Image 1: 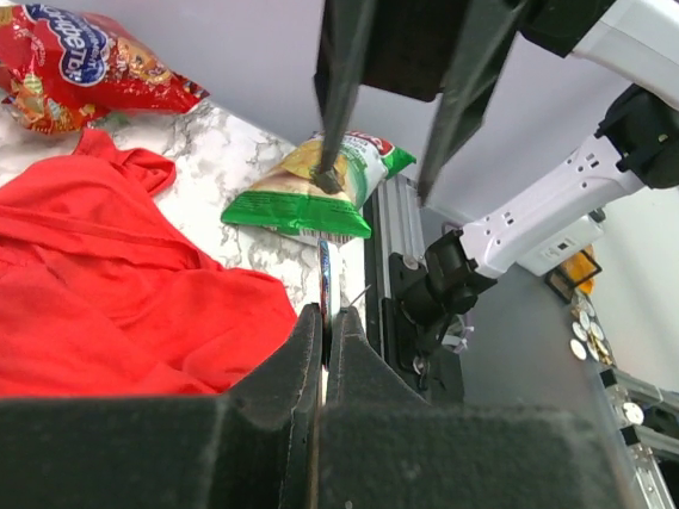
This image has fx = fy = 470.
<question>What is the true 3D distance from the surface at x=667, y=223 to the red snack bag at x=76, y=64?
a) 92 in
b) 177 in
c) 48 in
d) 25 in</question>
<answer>a) 92 in</answer>
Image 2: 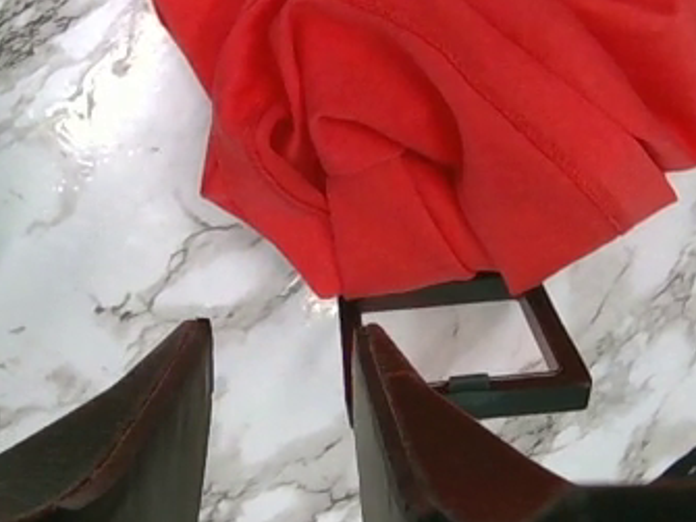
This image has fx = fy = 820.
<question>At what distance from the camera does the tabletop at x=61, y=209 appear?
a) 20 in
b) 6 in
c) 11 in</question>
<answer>c) 11 in</answer>
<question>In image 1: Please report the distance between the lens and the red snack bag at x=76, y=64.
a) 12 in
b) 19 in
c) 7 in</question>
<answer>b) 19 in</answer>
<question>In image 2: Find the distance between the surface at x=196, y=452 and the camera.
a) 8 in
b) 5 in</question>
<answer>b) 5 in</answer>
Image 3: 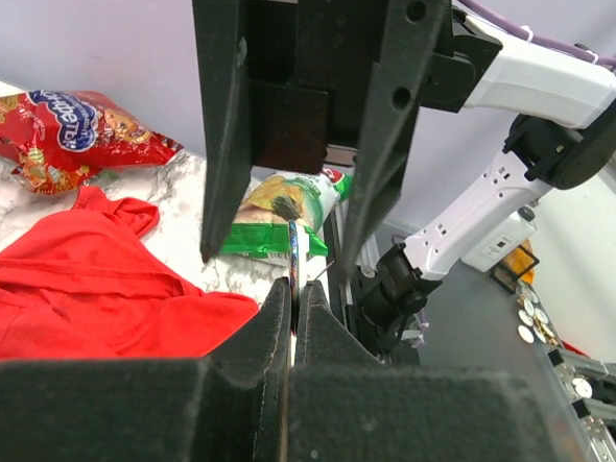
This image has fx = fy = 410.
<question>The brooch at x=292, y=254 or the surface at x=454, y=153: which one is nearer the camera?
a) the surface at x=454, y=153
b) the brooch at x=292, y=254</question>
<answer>b) the brooch at x=292, y=254</answer>
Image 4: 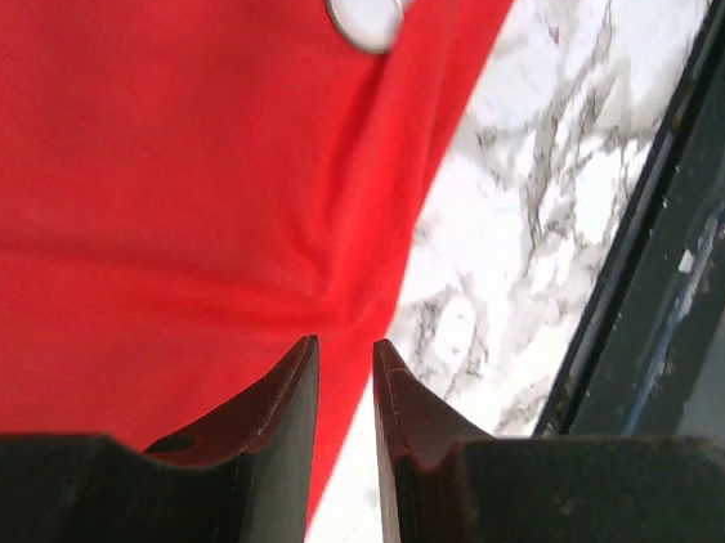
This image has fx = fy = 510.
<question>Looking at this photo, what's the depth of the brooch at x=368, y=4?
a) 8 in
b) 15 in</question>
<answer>a) 8 in</answer>
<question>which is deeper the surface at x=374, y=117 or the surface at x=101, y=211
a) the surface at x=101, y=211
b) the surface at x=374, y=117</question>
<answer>b) the surface at x=374, y=117</answer>
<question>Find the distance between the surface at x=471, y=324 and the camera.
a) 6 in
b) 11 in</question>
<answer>b) 11 in</answer>
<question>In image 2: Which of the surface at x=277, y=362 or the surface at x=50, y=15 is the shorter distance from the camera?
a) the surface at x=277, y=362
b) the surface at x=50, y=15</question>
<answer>b) the surface at x=50, y=15</answer>
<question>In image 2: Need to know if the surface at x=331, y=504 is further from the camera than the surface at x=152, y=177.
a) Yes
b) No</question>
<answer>a) Yes</answer>
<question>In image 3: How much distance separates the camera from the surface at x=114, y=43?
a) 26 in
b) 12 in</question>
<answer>a) 26 in</answer>
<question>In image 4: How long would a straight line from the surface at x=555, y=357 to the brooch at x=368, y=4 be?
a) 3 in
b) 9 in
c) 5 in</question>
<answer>b) 9 in</answer>
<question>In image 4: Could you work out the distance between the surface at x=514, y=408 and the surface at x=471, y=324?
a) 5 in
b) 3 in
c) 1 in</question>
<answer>b) 3 in</answer>
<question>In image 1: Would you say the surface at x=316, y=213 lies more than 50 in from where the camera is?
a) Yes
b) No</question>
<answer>b) No</answer>
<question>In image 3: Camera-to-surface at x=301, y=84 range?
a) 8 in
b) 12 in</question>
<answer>a) 8 in</answer>
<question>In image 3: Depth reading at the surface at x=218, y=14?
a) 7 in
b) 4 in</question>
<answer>a) 7 in</answer>
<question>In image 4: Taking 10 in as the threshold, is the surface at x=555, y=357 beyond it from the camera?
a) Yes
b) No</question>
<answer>a) Yes</answer>
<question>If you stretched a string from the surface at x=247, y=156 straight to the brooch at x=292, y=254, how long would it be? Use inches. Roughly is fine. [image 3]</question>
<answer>3 in</answer>
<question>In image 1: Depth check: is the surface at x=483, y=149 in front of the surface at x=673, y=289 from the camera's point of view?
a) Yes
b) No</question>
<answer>a) Yes</answer>
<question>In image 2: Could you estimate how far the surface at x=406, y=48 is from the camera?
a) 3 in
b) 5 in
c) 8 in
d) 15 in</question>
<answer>c) 8 in</answer>
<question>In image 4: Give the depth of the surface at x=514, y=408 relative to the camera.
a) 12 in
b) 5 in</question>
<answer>a) 12 in</answer>
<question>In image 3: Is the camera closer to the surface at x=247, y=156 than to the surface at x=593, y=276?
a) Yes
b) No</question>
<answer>a) Yes</answer>
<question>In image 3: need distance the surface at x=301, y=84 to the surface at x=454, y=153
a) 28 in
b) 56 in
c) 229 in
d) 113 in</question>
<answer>a) 28 in</answer>
